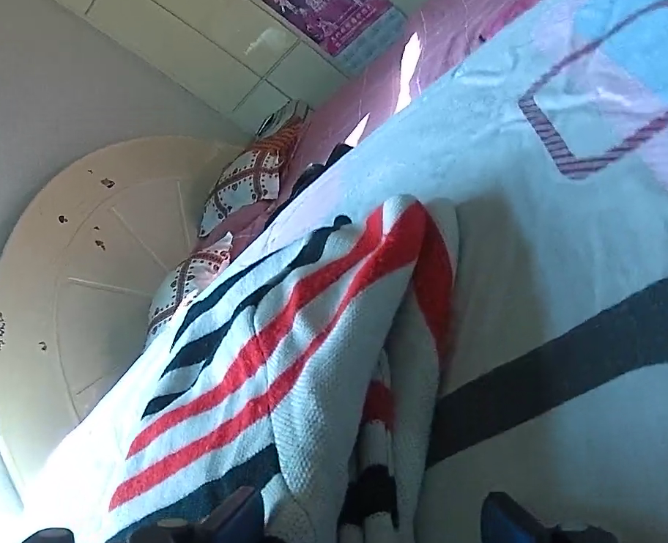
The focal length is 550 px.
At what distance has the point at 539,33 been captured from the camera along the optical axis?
1.013 feet

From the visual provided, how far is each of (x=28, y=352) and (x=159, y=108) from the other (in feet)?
4.621

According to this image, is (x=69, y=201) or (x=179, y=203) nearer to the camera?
(x=69, y=201)

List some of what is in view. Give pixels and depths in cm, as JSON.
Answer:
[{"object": "pink cover", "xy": [460, 15], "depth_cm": 131.9}, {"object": "round headboard", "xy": [93, 286], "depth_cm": 161.7}]

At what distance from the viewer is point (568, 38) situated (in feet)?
0.912

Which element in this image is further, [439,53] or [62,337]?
[62,337]

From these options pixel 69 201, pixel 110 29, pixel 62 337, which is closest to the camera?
pixel 62 337

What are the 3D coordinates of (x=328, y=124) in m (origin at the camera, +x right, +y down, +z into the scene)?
(-0.024, -0.516, 1.870)

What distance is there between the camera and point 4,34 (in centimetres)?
194.3

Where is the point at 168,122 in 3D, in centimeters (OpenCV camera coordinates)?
(-75.1, -70.2, 237.7)

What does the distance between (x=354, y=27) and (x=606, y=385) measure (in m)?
2.481

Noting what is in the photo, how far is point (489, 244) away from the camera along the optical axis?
8.91 inches

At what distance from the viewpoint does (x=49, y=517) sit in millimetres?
687

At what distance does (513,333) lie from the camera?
184 mm

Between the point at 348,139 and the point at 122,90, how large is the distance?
1288mm

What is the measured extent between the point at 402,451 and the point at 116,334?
157.3 centimetres

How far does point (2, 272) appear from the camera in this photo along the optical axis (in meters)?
1.415

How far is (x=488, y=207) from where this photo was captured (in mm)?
244
